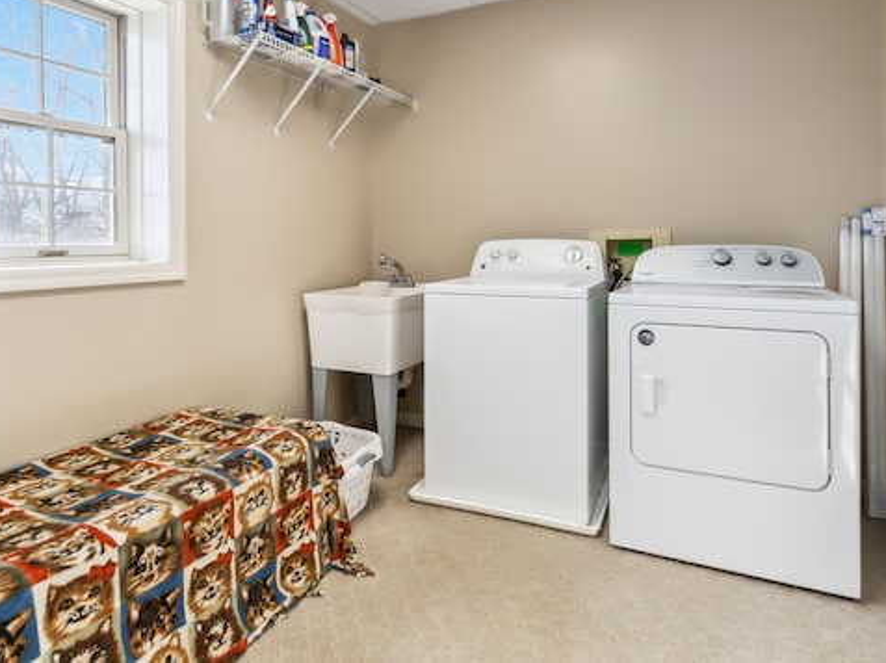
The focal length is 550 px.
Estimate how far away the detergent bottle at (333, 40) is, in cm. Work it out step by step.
Endpoints: (328, 12), (340, 66)
Real size ≈ 26.1 cm
Apparent size = √((340 − 328)² + (66 − 12)²) = 55 px
Distance from the camera = focal length × real size ÷ apparent size = 550 × 26.1 ÷ 55 = 261.0 cm
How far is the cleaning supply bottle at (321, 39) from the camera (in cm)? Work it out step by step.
Endpoints: (313, 11), (324, 59)
Real size ≈ 22.5 cm
Apparent size = √((324 − 313)² + (59 − 11)²) = 49 px
Distance from the camera = focal length × real size ÷ apparent size = 550 × 22.5 ÷ 49 = 252.6 cm
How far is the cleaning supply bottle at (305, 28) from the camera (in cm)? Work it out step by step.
Endpoints: (303, 1), (306, 49)
Real size ≈ 21.2 cm
Apparent size = √((306 − 303)² + (49 − 1)²) = 48 px
Distance from the camera = focal length × real size ÷ apparent size = 550 × 21.2 ÷ 48 = 242.9 cm
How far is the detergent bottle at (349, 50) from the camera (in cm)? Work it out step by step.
Endpoints: (346, 33), (350, 71)
Real size ≈ 18.9 cm
Apparent size = √((350 − 346)² + (71 − 33)²) = 38 px
Distance from the camera = focal length × real size ÷ apparent size = 550 × 18.9 ÷ 38 = 273.6 cm
